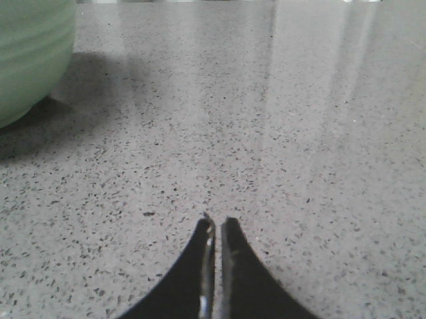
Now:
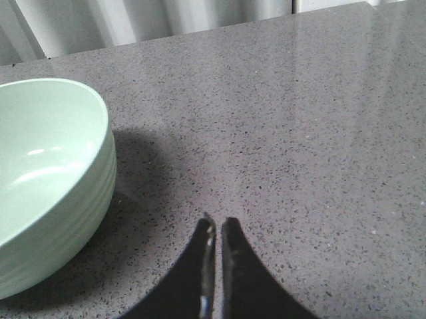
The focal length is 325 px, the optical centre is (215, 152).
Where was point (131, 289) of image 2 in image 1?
[69, 157]
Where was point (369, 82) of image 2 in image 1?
[339, 41]
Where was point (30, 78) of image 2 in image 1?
hidden
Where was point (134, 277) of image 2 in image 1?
[75, 149]
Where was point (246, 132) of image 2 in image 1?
[217, 63]
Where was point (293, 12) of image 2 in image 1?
out of view
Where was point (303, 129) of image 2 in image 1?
[273, 65]
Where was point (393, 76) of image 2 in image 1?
[362, 40]
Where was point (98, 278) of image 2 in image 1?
[32, 147]
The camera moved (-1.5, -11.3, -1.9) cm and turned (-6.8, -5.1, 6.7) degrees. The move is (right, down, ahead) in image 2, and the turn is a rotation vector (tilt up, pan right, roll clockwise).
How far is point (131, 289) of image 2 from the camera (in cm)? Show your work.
Match in image 1: (69, 157)
Lens distortion: small
Without the rotation = (69, 157) rotated by (6.8, 5.1, -6.7) degrees = (102, 134)
Parallax in y = 134 - 289 = -155 px
Pixels from centre = 134 - 152 = -18 px
Depth = (focal length * move down - pixels from centre * move ahead) / parallax = (325 * (-11.3) - (-18) * (-1.9)) / (-155) = (-3672.5 - 34.2) / (-155) = -3706.7 / (-155) = 23.9 cm
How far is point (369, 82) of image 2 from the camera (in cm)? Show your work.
Match in image 1: (339, 41)
Lens distortion: small
Without the rotation = (339, 41) rotated by (6.8, 5.1, -6.7) degrees = (363, -27)
Parallax in y = -27 - 82 = -109 px
Pixels from centre = -27 - 152 = -179 px
Depth = (focal length * move down - pixels from centre * move ahead) / parallax = (325 * (-11.3) - (-179) * (-1.9)) / (-109) = (-3672.5 - 340.1) / (-109) = -4012.6 / (-109) = 36.8 cm
